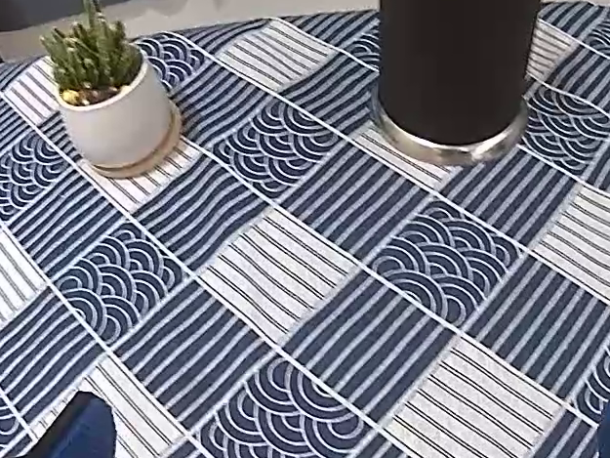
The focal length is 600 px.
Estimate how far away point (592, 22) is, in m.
0.504
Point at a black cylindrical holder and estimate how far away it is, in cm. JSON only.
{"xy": [461, 14], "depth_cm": 32.2}
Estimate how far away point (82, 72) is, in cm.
35.9
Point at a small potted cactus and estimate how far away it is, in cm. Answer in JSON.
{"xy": [119, 114], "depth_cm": 37.5}
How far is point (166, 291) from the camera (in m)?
0.367
